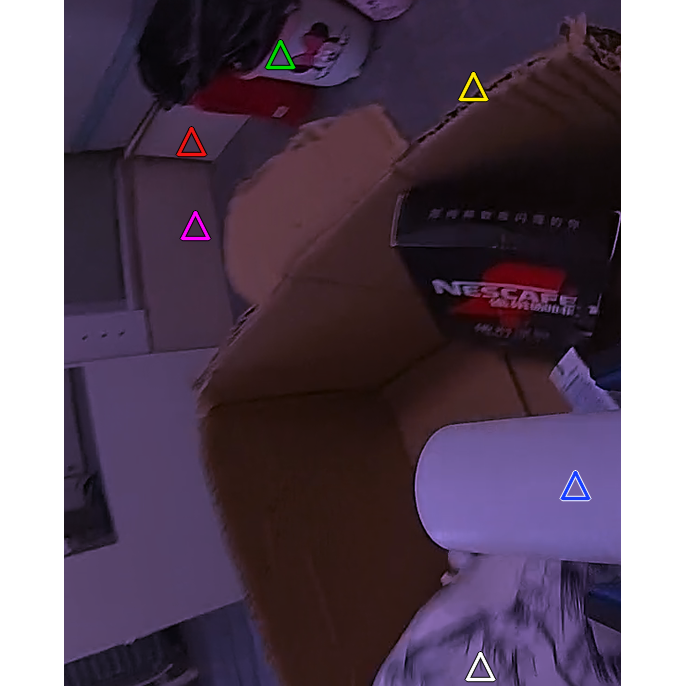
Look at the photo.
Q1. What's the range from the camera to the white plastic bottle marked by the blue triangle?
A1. 99 mm

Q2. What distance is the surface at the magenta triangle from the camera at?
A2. 1558 mm

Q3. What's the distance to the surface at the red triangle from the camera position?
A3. 1514 mm

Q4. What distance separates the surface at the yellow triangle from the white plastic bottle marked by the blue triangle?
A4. 980 mm

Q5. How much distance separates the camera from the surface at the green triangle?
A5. 1008 mm

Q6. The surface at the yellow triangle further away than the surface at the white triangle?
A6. yes

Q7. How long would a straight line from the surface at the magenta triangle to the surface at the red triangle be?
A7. 242 mm

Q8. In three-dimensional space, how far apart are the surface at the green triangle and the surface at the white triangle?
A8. 1112 mm

